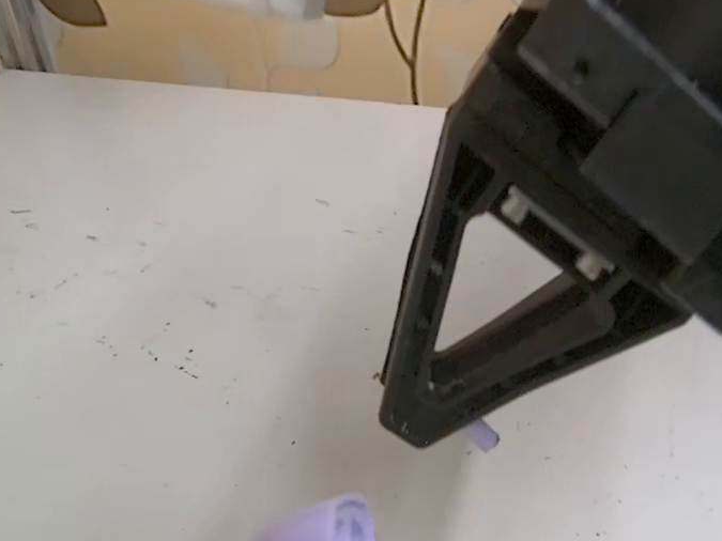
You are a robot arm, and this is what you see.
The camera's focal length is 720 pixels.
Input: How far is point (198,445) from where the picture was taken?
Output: Point (198,445) sits about 31.8 cm away.
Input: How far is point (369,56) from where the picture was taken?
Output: Point (369,56) sits about 68.5 cm away.
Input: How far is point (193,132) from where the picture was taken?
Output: Point (193,132) sits about 59.7 cm away.
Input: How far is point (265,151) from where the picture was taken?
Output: Point (265,151) sits about 55.8 cm away.
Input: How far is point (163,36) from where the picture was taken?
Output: Point (163,36) sits about 75.1 cm away.
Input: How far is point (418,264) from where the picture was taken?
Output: Point (418,264) sits about 16.3 cm away.
